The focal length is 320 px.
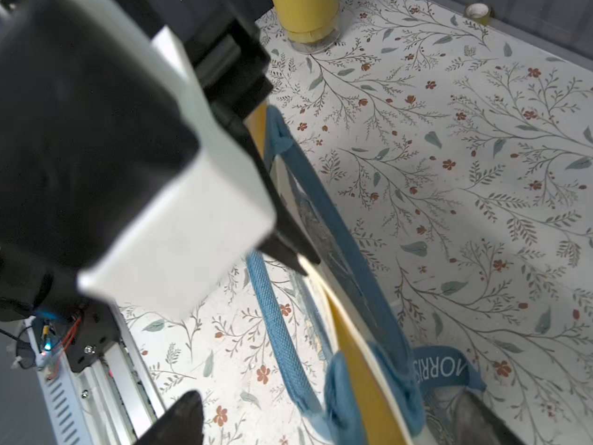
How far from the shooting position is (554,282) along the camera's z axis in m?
0.321

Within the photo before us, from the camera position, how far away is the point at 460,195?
39.4cm

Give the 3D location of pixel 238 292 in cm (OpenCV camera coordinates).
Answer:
(-7.5, 8.8, 43.5)

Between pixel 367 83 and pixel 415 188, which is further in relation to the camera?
pixel 367 83

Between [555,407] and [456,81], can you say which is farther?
[456,81]

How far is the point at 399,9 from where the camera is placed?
0.566m

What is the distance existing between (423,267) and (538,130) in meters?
0.242

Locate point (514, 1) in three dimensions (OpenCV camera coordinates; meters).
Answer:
(0.363, -0.342, 0.490)

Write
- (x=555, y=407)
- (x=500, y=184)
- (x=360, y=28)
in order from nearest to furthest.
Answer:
(x=555, y=407) → (x=500, y=184) → (x=360, y=28)

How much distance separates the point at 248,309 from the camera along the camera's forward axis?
1.381 feet

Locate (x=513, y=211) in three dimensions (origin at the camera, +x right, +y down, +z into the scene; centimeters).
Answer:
(27.0, -1.2, 36.5)

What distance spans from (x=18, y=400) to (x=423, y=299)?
551 millimetres

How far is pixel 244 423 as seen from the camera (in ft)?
1.199

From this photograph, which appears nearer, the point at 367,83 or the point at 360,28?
the point at 367,83

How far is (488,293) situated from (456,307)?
0.132 feet

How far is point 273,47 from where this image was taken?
0.622 metres

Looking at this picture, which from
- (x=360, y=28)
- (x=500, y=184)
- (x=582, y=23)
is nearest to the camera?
(x=500, y=184)

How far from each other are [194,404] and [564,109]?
53.7 centimetres

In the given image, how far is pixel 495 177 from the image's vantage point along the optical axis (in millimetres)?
389

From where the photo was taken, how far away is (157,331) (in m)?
0.449

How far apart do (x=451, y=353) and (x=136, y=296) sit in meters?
0.339

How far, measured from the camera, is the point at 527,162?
1.259 ft

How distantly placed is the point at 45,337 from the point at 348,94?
0.557 m
